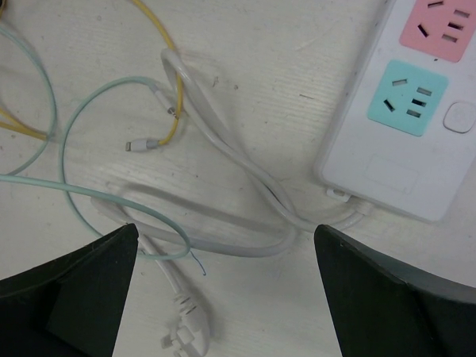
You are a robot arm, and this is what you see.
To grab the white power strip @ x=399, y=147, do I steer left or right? right
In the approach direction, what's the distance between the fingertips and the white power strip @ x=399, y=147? 2.1in
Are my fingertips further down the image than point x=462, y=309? no
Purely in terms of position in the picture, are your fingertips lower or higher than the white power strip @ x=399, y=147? lower
